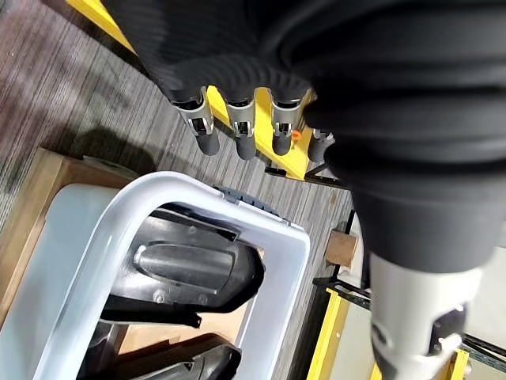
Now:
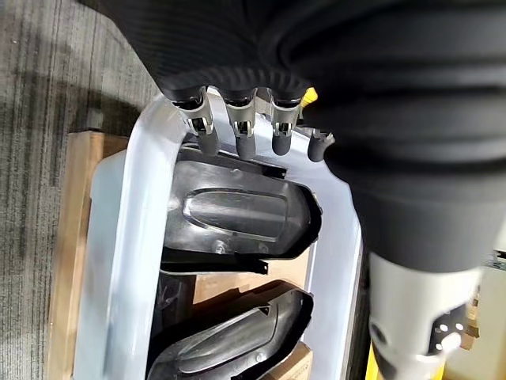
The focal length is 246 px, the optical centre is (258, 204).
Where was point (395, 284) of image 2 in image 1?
on the gripper
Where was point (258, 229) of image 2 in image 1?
[202, 282]
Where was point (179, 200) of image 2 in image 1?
[132, 249]
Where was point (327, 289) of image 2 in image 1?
[257, 343]
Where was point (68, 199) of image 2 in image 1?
[20, 211]
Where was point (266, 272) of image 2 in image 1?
[198, 326]
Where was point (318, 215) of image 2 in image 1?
[261, 272]
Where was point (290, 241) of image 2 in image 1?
[230, 294]
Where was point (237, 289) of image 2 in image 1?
[167, 341]
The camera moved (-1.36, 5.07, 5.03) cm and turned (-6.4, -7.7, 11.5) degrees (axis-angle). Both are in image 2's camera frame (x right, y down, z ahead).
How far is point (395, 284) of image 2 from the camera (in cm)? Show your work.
Same point in image 1: it moves with the camera, so can't triangulate
Depth ≈ 6.5 cm
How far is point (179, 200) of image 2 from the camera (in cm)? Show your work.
Same point in image 1: (132, 249)
Lens distortion: small
Without the rotation = (132, 249) rotated by (6.4, 7.7, -11.5) degrees = (181, 239)
Parallax in y = 239 - 200 = 39 px
Pixels from centre = 239 - 204 = 35 px
Depth = (focal length * move down - pixels from centre * move ahead) / parallax = (246 * 5.07 - 35 * 5.03) / 39 = (1247.22 - 176.05) / 39 = 1071.17 / 39 = 27.5 cm
